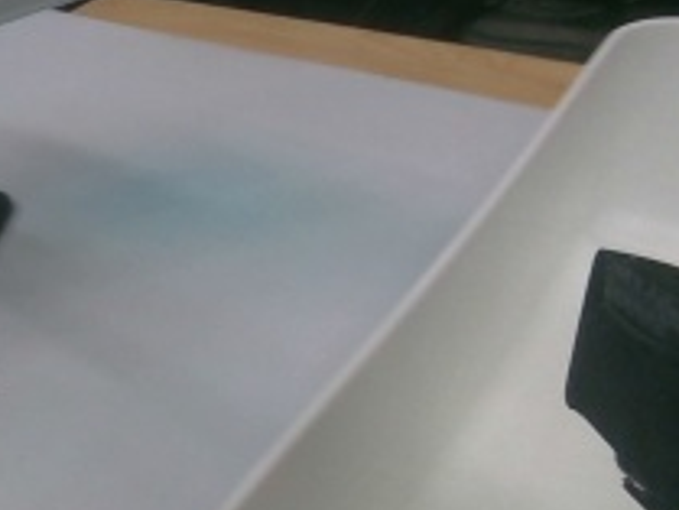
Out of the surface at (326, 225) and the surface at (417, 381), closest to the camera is the surface at (417, 381).
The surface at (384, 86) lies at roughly 18 in from the camera.
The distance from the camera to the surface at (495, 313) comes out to 10 in.
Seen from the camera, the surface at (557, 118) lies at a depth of 10 in.
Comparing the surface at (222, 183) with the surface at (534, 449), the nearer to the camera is the surface at (534, 449).
